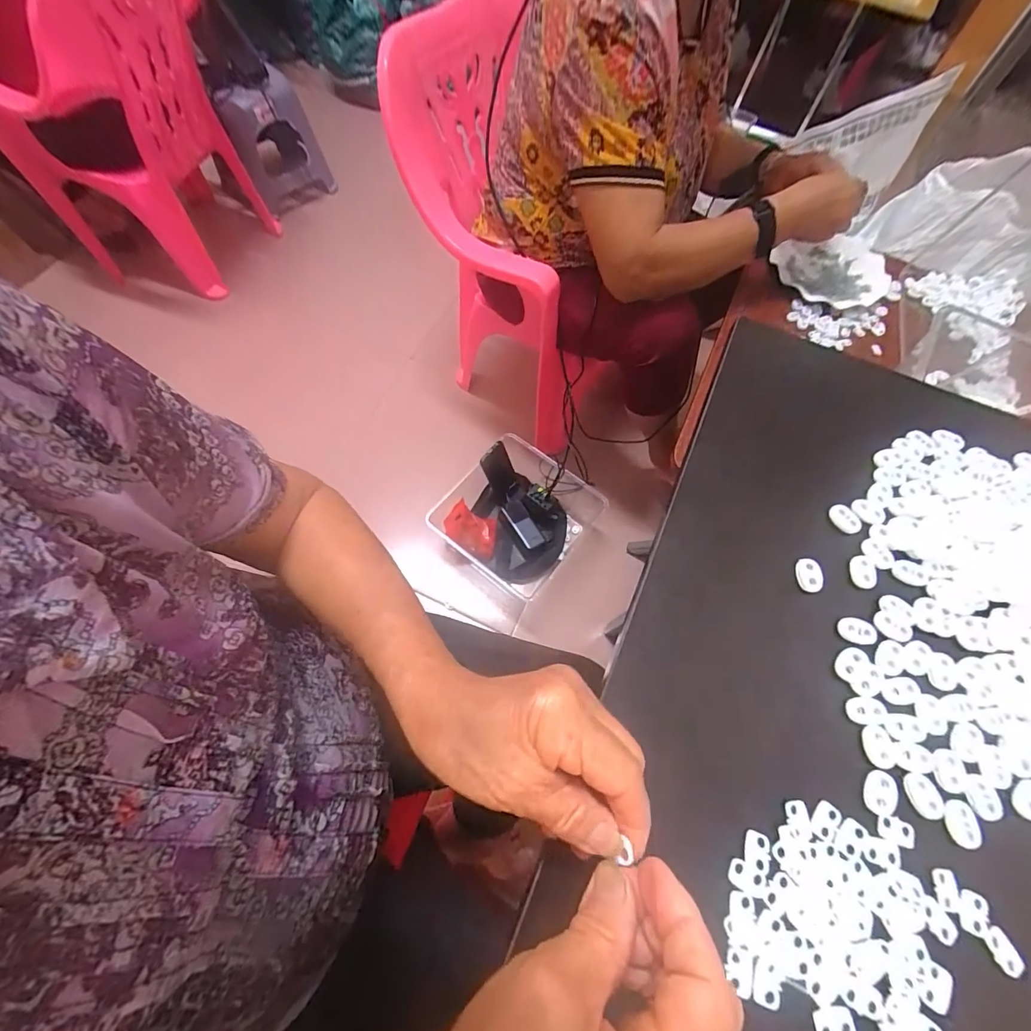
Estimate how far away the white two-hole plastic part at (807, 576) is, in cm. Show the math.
Endpoints: (809, 558), (809, 593)
True size ≈ 2.4 cm
Size in pixels = 593 - 558 = 35 px
Focal length ≈ 450 px
Distance = focal length * true size / size in pixels = 450 * 2.4 / 35 = 30.9 cm
